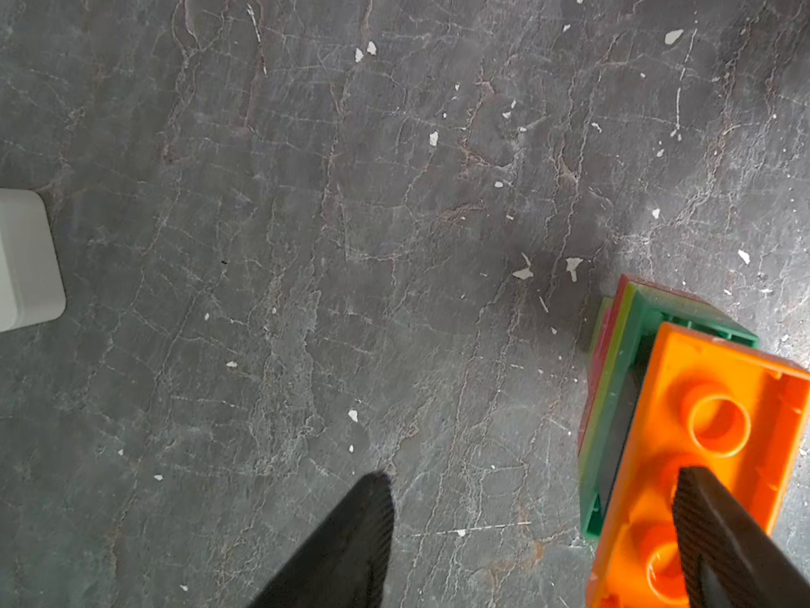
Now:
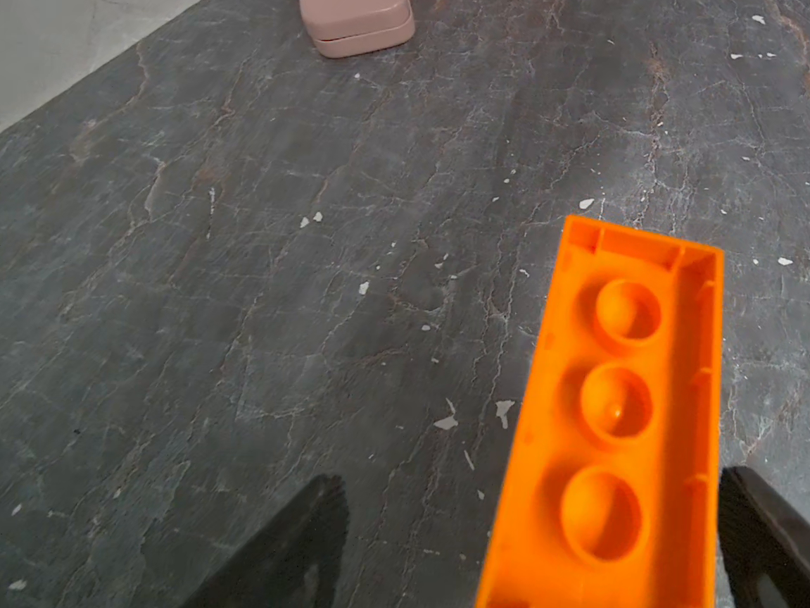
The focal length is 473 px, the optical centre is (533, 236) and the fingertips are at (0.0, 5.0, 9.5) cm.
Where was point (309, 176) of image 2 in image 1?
out of view
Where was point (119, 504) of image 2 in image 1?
[279, 318]
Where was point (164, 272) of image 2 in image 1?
[237, 113]
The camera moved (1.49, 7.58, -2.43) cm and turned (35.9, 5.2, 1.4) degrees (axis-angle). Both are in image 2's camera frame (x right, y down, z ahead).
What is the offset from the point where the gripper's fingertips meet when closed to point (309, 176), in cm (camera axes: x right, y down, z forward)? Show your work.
In image 1: out of view, so can't triangulate
Depth by eye ≈ 27.1 cm
Right of the camera ≈ -12.9 cm
Down from the camera ≈ -3.2 cm
Offset = (right, down, depth) - fingertips = (-12.9, -3.2, 27.1) - (0.0, 5.0, 9.5) = (-12.9, -8.2, 17.6) cm
Between the fingers? no
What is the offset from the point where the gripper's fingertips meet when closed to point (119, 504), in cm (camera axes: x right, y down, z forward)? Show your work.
In image 1: (279, 318)
Lens distortion: small
With the camera's turn undone = (279, 318) rotated by (-35.9, -5.2, -1.4) degrees = (98, 759)
Disparity in y = 759 - 504 = 255 px
Pixels from centre = 759 - 236 = 523 px
Depth = (focal length × move down - pixels from centre × move ahead) / disparity = (473 × 7.58 - 523 × (-2.43)) / 255 = (3585.34 - (-1270.89)) / 255 = 4856.23 / 255 = 19.0 cm
Right of the camera ≈ -16.7 cm
Down from the camera ≈ 10.1 cm
Offset = (right, down, depth) - fingertips = (-16.7, 10.1, 19.0) - (0.0, 5.0, 9.5) = (-16.7, 5.1, 9.5) cm
Between the fingers? no
